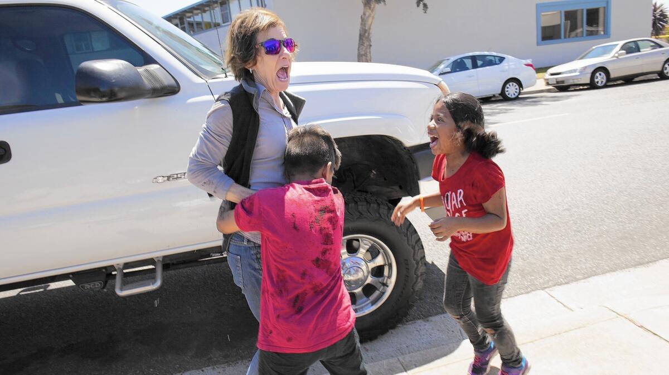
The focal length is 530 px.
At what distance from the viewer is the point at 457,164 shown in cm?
248

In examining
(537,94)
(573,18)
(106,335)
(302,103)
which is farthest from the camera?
(573,18)

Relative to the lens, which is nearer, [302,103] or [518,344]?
[302,103]

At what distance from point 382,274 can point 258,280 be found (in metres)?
1.18

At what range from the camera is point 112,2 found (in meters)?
3.12

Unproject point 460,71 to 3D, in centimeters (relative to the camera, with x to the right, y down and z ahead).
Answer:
(364, -336, 1530)

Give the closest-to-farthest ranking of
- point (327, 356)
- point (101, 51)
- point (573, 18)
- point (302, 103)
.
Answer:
point (327, 356)
point (302, 103)
point (101, 51)
point (573, 18)

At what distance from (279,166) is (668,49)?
1806cm

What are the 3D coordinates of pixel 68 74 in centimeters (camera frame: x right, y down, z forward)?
(-148, -63, 295)

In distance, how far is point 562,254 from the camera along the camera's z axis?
4.42 m

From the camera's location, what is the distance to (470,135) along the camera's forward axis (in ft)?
7.79

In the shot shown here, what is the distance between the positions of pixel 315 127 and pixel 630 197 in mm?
4848

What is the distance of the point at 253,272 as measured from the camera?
2.27 meters

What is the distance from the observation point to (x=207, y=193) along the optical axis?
299cm

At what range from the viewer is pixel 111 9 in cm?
299

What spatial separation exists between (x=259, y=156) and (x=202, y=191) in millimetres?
913

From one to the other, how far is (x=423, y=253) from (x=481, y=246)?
2.53 feet

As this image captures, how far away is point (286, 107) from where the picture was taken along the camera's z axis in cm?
238

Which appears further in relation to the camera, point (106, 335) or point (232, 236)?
point (106, 335)

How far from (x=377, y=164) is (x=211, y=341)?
5.36 feet

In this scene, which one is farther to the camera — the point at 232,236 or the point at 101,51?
the point at 101,51

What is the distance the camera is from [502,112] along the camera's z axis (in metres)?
12.9

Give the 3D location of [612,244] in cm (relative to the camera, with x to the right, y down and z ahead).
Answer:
(238, 49, 452)
